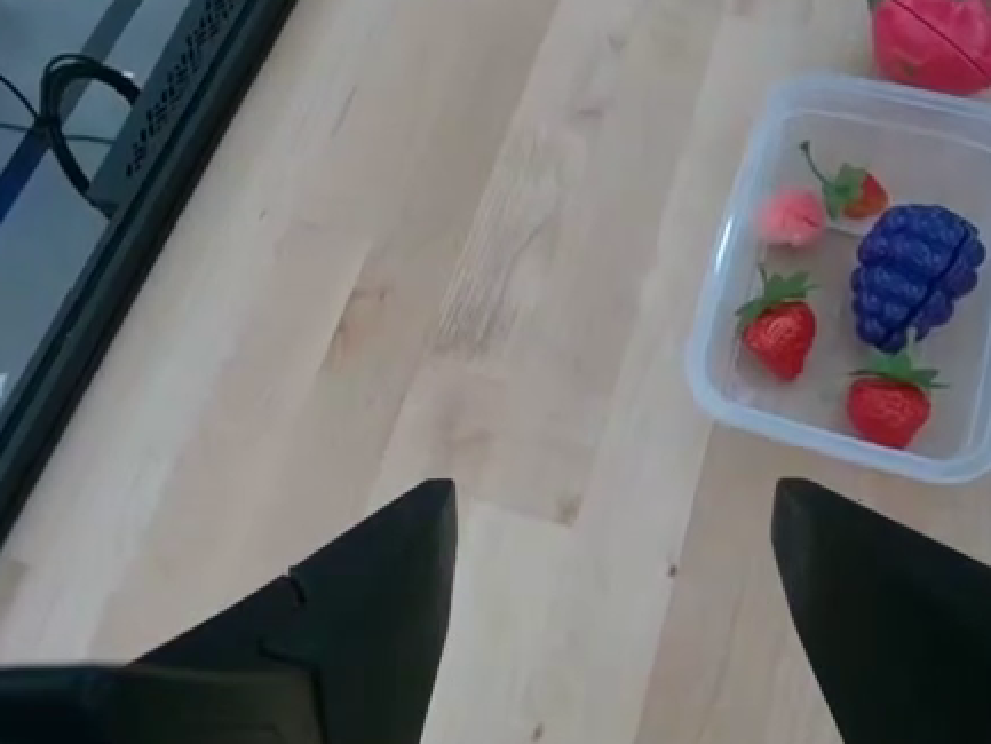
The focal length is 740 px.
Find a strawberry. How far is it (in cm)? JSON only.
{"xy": [779, 321], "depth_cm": 31.7}
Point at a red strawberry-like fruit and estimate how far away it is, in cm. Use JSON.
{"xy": [891, 406], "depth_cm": 29.8}
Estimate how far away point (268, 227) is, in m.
0.393
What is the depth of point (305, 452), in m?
0.348
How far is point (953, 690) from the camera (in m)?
0.066
